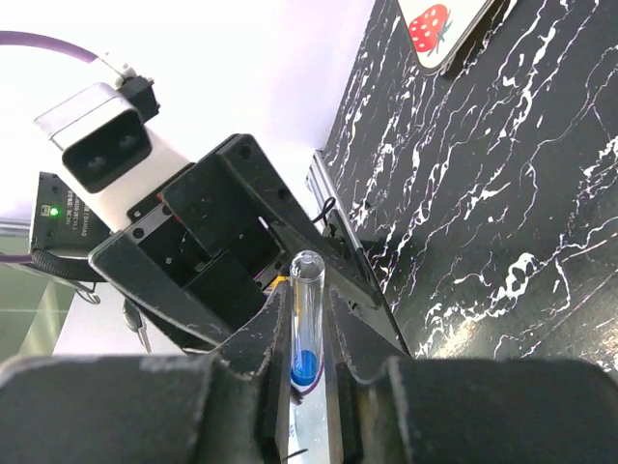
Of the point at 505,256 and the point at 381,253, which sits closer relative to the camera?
the point at 505,256

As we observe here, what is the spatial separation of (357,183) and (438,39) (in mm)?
256

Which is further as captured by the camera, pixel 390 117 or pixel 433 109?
pixel 390 117

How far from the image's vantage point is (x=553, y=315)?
29.5 centimetres

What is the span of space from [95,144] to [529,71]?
0.355 metres

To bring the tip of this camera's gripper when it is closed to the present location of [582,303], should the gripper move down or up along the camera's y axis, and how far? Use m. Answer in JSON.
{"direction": "down", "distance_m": 0.030}

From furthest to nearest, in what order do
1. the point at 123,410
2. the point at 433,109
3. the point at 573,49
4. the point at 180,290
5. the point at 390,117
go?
the point at 390,117
the point at 433,109
the point at 573,49
the point at 180,290
the point at 123,410

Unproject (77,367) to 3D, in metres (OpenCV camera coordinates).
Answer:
(-0.021, 0.012, 0.033)

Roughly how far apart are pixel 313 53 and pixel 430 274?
49.5 centimetres

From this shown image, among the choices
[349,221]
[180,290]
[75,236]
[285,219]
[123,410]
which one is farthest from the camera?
[349,221]

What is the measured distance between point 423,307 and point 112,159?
37.0 centimetres

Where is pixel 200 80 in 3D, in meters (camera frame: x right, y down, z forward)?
(-0.214, -0.295, 0.714)

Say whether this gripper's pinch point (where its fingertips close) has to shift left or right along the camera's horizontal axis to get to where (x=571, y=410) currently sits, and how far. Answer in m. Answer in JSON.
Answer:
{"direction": "right", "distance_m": 0.023}

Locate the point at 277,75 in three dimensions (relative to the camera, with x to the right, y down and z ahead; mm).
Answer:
(-69, -311, 732)

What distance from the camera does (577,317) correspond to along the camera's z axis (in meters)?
0.277

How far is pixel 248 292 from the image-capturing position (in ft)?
0.769

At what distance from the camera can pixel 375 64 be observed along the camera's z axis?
629mm

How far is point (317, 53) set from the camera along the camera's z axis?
2.351 feet

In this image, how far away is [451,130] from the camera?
0.432 meters

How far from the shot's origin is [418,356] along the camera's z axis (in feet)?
1.479

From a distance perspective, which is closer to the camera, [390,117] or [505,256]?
[505,256]

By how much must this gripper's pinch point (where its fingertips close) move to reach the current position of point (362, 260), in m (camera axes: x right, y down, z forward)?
(0.081, 0.019, 0.457)

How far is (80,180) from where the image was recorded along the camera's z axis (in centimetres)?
18.3

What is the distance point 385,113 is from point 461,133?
18.8 cm

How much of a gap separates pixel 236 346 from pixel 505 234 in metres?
0.330

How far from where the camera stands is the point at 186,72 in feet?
2.294

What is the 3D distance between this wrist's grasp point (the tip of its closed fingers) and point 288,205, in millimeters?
78
